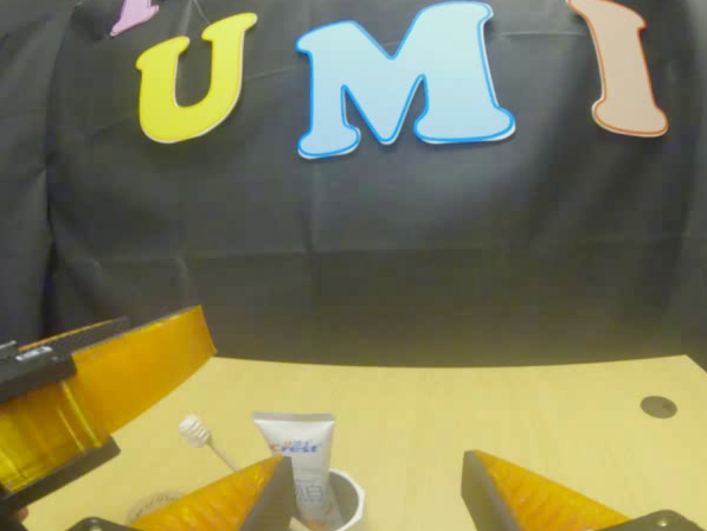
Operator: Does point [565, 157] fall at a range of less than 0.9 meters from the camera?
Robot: Yep.
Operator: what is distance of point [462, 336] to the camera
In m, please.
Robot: 0.583 meters.
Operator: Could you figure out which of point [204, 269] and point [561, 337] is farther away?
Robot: Point [204, 269].
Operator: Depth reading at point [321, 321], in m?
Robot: 0.655 meters.
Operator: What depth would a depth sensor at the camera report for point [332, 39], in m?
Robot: 0.541 meters.
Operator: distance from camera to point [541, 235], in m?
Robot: 0.507 meters.
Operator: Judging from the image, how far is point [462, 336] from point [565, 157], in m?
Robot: 0.355 meters.
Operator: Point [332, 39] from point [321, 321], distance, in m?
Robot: 0.560 meters.
